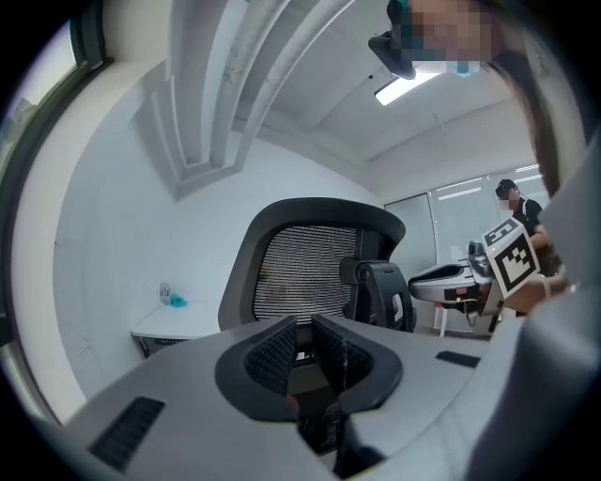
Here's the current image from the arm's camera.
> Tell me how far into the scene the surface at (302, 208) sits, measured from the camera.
Close to 0.14 metres.
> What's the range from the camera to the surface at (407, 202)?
2.17 metres, roughly.
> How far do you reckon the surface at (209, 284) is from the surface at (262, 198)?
approx 0.92 metres
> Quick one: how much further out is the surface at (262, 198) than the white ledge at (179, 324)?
The surface at (262, 198) is farther by 0.58 metres.
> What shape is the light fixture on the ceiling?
The ceiling light is a long, narrow rectangle.
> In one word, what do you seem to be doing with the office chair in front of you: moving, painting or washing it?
Moving
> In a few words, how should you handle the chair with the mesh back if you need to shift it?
Grip its frame and push gently.
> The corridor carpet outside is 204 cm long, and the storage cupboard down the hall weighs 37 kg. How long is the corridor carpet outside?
The corridor carpet is 204 cm long.
